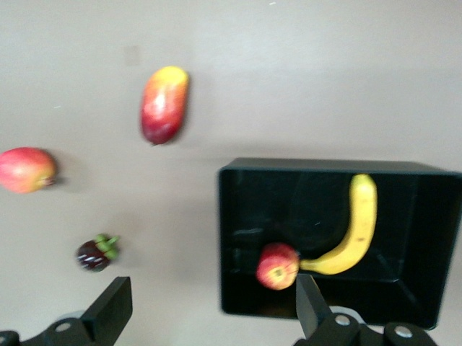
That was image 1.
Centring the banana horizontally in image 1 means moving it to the left.
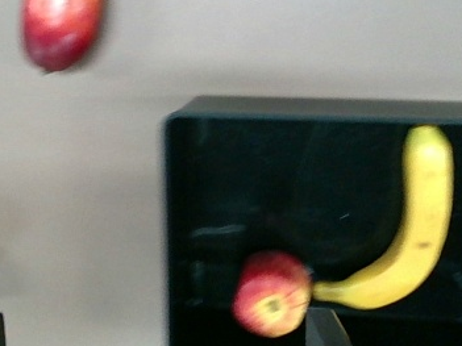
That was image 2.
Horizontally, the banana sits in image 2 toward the right.
